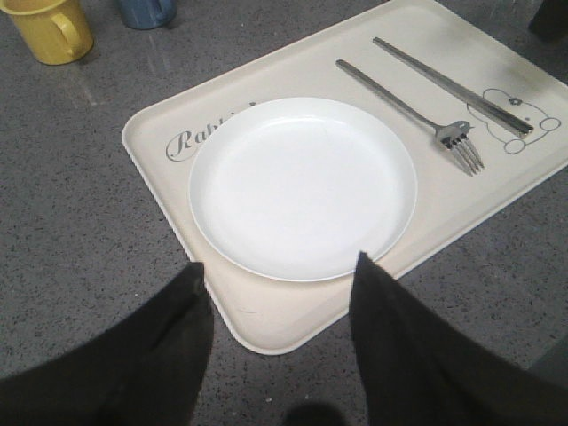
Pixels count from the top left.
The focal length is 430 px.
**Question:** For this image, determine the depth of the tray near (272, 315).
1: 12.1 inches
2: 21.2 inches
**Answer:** 1

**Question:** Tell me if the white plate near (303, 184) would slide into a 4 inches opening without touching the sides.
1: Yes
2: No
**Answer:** 2

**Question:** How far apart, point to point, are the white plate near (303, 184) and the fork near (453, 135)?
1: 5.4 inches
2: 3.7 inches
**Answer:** 1

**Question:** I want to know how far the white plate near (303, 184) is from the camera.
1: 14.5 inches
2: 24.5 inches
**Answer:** 1

